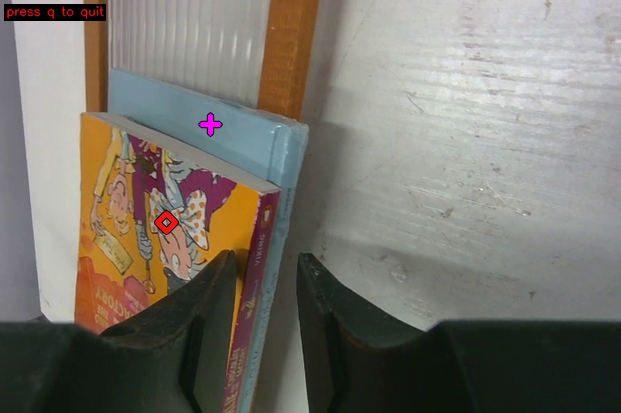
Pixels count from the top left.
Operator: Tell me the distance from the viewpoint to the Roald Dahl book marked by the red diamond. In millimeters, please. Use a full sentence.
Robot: The Roald Dahl book marked by the red diamond lies at roughly 178 mm from the camera.
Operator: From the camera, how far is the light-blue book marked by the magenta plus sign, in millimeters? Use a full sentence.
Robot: The range from the camera to the light-blue book marked by the magenta plus sign is 168 mm.
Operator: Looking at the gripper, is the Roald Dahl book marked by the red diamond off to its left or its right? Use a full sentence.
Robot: The Roald Dahl book marked by the red diamond lies to the gripper's left.
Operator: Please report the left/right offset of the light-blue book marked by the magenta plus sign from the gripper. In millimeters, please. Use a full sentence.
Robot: The TCP must translate sideways to align with the light-blue book marked by the magenta plus sign, by 24 mm to the left.
